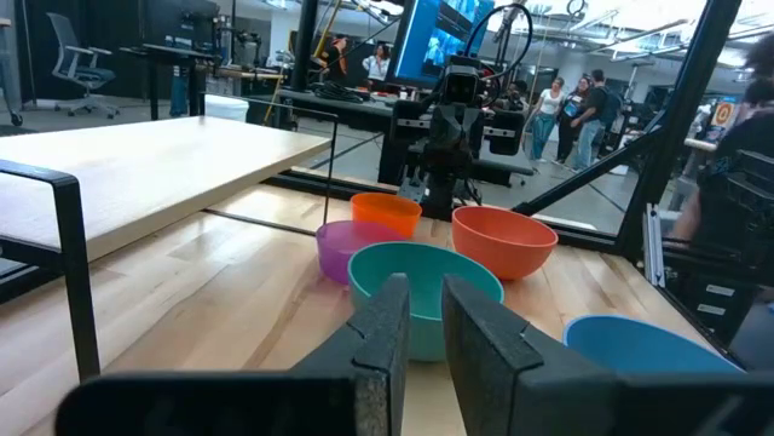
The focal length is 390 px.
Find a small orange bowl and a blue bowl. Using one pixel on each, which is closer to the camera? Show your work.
Small orange bowl: at (492, 247), depth ≈ 50.7 cm
Blue bowl: at (633, 346), depth ≈ 35.4 cm
Compare the depths: 35.4 < 50.7
Closer: blue bowl
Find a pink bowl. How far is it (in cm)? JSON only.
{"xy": [345, 236], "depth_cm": 55.3}
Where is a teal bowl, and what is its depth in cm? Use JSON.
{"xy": [426, 260], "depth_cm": 44.9}
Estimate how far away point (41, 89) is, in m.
4.46
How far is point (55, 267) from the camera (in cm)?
18.6
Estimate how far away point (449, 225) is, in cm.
74.0
